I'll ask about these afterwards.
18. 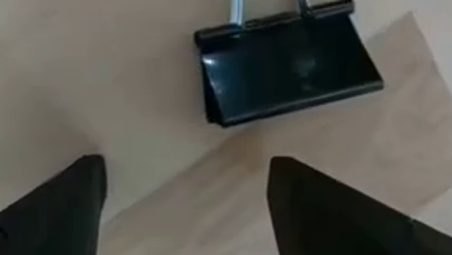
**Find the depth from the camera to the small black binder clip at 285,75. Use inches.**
~3.9 inches

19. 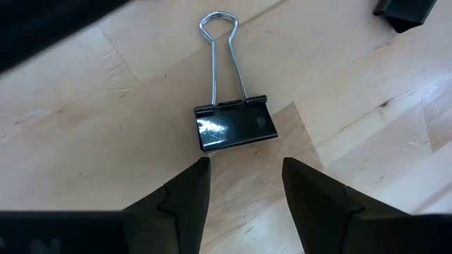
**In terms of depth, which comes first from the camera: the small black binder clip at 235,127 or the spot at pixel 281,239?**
the small black binder clip at 235,127

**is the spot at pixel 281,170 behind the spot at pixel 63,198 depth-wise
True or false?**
true

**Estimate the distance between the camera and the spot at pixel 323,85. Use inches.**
~4.4 inches

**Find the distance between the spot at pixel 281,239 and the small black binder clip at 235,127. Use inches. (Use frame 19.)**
~3.1 inches

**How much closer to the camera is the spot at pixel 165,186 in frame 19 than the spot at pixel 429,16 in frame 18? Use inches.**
1.2 inches

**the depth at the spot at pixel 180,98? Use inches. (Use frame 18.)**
~3.8 inches

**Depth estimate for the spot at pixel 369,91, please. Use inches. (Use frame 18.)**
~4.1 inches

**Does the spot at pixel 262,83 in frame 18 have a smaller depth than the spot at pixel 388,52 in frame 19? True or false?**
true

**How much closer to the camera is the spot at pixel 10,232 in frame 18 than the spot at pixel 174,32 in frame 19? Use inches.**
0.8 inches

